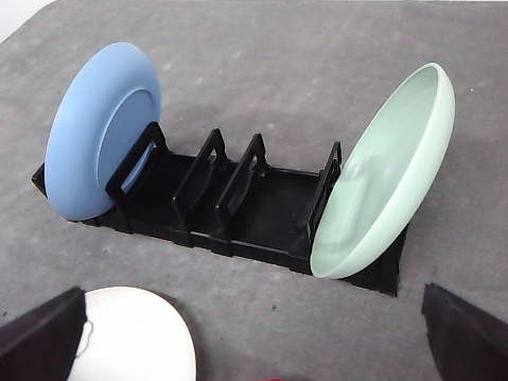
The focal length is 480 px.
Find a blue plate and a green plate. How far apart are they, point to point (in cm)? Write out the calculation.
Blue plate: at (112, 98), depth ≈ 45.9 cm
Green plate: at (390, 167), depth ≈ 45.1 cm
Gap across the image ≈ 27.1 cm
Depth gap = 45.9 - 45.1 = 0.8 cm
Distance = √(gap across the image² + depth gap²) = √(27.1² + 0.8²) = 27.1 cm
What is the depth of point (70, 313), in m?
0.108
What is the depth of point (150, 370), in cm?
43.4
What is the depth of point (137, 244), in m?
0.541
